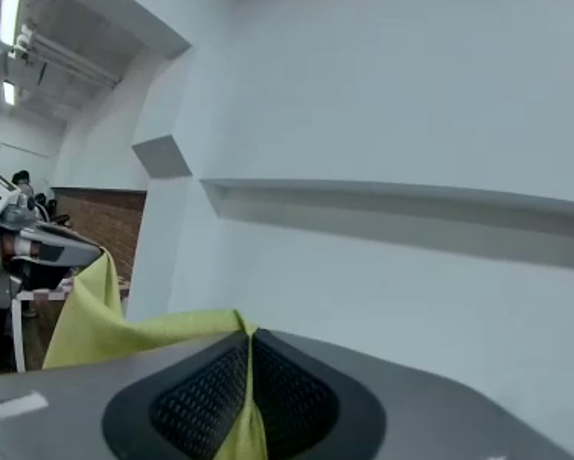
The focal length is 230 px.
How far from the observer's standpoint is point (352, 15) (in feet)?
2.25

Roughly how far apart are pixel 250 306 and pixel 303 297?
0.25 metres

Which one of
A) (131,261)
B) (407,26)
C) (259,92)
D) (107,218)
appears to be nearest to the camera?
(407,26)

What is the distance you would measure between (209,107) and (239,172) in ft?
1.35

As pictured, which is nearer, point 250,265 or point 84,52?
point 250,265

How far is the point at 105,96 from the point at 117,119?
112.5cm

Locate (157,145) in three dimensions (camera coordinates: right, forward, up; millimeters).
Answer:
(-578, 898, 382)

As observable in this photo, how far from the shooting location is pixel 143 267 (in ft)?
3.41

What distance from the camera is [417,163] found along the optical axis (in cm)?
55.7

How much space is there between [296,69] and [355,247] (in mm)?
699

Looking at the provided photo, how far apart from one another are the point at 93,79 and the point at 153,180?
7.944 feet

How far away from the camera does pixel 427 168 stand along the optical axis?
54.4cm

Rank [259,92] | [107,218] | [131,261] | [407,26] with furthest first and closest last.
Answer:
[107,218] > [131,261] > [259,92] > [407,26]

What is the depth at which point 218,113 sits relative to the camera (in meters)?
0.95

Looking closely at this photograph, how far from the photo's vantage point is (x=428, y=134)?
1.798ft

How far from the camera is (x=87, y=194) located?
7.611ft

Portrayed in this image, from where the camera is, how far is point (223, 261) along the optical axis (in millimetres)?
1036

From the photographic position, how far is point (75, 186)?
228.5 cm

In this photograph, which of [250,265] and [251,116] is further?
[250,265]

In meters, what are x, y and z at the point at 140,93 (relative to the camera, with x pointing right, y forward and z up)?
(-1.256, 1.579, 1.201)

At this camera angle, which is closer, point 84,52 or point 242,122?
point 242,122

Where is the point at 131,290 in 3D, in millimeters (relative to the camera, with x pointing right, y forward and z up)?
(-841, 1076, -342)

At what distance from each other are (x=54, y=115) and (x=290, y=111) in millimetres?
6549
